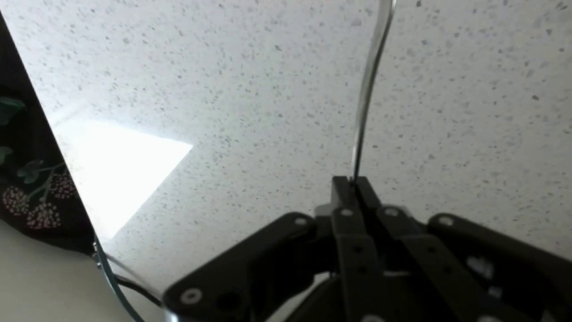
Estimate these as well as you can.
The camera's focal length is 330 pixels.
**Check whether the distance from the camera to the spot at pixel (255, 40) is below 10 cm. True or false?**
false

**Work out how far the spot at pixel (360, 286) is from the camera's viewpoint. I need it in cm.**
I'd estimate 8.0 cm.

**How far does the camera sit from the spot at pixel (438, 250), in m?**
I'd estimate 0.096 m.

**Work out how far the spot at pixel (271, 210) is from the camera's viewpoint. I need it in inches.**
12.5 in.

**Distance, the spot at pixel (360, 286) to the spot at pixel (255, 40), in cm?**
They're about 18.4 cm apart.

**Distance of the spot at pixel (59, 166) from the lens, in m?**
About 0.747 m.

